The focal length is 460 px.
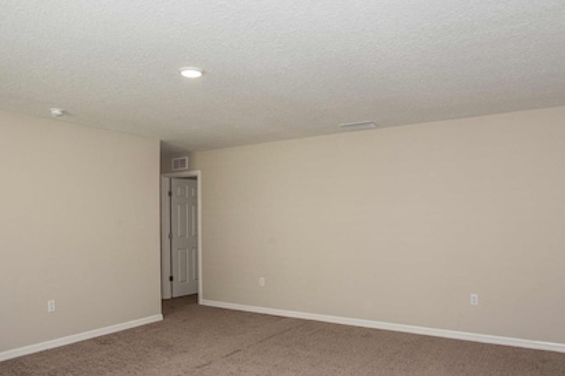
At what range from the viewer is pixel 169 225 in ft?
24.7

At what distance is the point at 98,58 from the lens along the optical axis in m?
3.07

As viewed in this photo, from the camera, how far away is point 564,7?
7.75 feet

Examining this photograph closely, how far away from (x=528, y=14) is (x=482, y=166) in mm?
2587

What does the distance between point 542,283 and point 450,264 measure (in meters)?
0.89

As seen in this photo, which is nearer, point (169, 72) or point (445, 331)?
point (169, 72)

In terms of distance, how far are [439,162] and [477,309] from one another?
5.35 feet

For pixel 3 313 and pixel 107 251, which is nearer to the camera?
pixel 3 313

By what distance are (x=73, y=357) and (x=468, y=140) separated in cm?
457

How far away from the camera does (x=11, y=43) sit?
2.81 metres

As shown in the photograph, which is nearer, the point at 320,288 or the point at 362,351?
the point at 362,351

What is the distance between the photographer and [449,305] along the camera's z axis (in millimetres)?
4871

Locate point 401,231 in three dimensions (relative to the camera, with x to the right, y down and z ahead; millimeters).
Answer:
(1381, 510, 5253)

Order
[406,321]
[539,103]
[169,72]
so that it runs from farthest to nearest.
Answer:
1. [406,321]
2. [539,103]
3. [169,72]

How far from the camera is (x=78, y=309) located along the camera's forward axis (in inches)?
196

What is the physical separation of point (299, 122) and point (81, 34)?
2781mm

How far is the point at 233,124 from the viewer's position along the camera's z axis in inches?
203

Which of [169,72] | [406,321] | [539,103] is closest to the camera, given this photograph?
[169,72]

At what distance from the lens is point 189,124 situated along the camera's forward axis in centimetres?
512

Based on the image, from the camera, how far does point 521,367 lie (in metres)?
3.83

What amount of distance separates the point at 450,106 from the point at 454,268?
1736 millimetres

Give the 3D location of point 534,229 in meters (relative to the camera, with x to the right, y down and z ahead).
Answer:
(2.50, 0.42, 4.47)

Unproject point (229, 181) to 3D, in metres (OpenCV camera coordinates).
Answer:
(-0.77, -0.08, 6.76)
